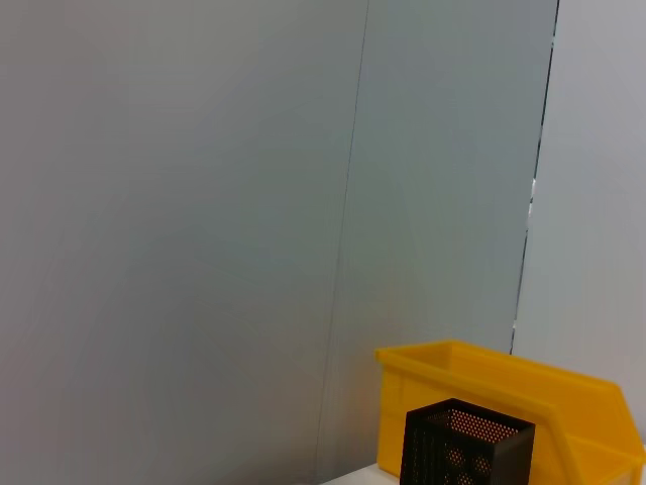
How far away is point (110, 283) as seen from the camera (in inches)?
17.88

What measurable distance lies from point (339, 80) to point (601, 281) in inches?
19.26

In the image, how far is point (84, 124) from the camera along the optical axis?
0.428m

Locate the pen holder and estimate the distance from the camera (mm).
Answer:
(464, 445), 428 mm

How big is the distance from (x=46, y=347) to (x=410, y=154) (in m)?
0.418

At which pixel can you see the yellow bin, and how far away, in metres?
[565, 398], 0.604 metres

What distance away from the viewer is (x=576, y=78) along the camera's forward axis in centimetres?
86.2

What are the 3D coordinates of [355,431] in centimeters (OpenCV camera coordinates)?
(4.3, 20.2, 66.6)

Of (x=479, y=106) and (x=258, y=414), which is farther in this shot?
(x=479, y=106)

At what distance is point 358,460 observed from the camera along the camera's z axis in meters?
0.673

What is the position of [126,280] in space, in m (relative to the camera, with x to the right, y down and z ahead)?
(-0.142, 0.027, 0.463)

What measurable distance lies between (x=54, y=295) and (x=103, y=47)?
0.175 metres

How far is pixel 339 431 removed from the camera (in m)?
0.647

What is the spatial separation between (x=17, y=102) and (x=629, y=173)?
74.0cm

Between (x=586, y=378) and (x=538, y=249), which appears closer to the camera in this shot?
(x=586, y=378)

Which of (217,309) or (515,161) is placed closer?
(217,309)

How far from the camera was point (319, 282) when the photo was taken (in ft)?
1.972

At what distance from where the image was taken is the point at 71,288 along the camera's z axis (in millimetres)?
435

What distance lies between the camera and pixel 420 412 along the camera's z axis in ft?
1.560
